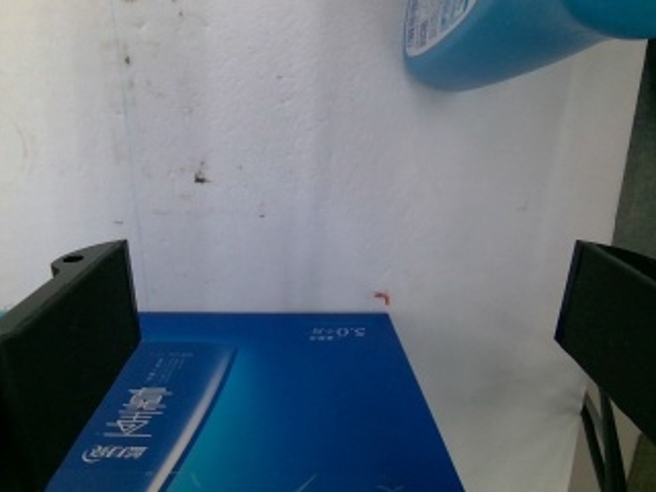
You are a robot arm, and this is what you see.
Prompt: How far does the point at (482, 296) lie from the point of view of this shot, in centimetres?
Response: 29.4 centimetres, roughly.

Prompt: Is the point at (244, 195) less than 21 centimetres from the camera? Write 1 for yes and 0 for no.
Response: 0

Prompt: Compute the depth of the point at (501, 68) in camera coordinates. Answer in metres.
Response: Estimated at 0.169 metres.

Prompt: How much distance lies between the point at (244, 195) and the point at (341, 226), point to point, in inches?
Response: Estimated: 2.4 inches.

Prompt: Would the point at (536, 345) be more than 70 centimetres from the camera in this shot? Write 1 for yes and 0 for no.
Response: 0

